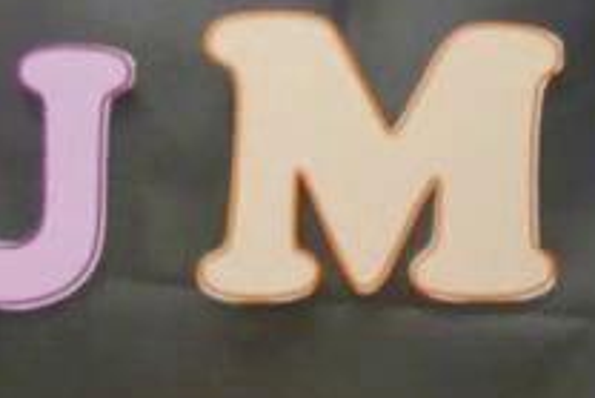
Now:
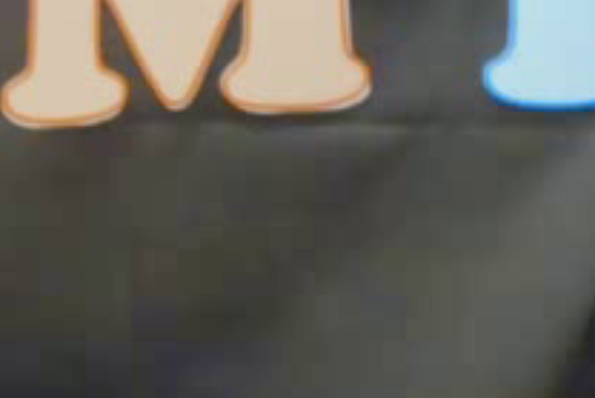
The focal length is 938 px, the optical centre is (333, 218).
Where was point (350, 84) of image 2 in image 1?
[535, 277]
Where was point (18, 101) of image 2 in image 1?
[214, 275]
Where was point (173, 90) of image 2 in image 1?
[363, 274]
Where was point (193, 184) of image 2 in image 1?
[376, 365]
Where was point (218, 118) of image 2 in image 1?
[406, 304]
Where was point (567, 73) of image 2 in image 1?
out of view
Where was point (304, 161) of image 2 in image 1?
[486, 348]
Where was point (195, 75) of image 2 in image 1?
[386, 262]
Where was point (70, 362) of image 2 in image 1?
out of view
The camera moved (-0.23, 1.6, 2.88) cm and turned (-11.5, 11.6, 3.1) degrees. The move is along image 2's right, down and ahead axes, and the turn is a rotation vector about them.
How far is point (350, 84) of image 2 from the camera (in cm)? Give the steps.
Match in image 1: (535, 277)
Lens distortion: too large to triangulate
Depth by eye ≈ 88.5 cm
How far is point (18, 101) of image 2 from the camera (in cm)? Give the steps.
Match in image 1: (214, 275)
Lens distortion: too large to triangulate
Depth by eye ≈ 83.1 cm
